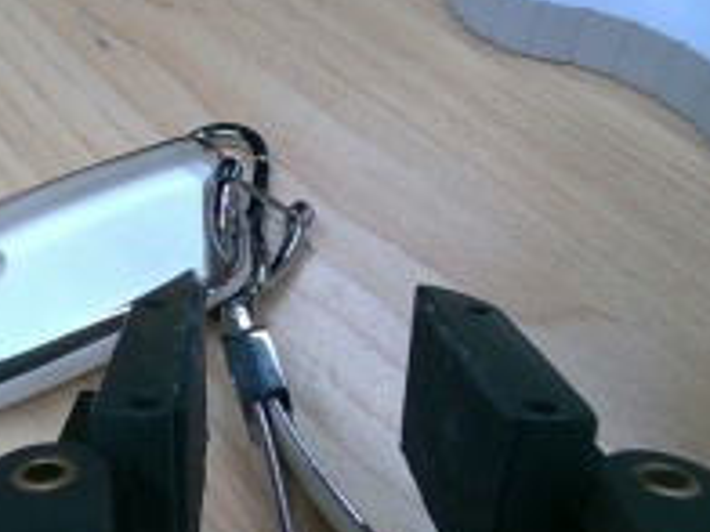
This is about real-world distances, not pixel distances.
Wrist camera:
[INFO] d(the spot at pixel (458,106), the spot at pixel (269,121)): 4.4 cm
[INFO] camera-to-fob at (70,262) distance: 15.1 cm
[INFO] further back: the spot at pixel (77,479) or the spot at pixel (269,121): The spot at pixel (269,121)
